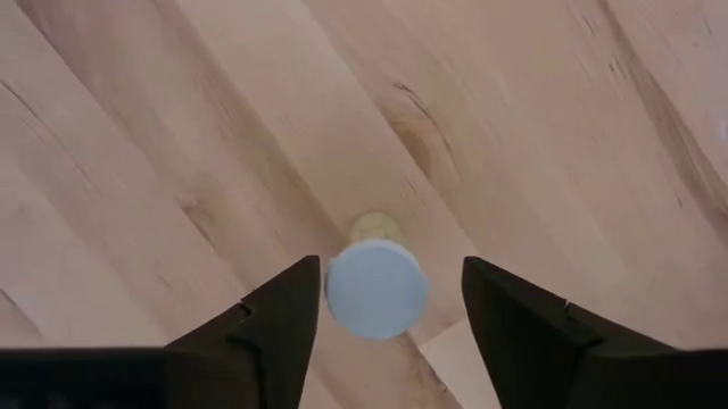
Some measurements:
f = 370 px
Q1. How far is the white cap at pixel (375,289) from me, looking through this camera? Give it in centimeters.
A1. Close to 9 centimeters.

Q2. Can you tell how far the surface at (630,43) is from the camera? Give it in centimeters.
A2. The depth is 14 centimeters.

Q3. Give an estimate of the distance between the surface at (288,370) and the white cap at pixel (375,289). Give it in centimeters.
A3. The distance is about 3 centimeters.

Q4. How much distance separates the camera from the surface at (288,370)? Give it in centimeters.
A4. Maybe 7 centimeters.

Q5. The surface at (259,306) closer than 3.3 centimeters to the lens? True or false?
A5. False

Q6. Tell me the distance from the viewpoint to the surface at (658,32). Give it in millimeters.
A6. Depth: 135 millimeters.

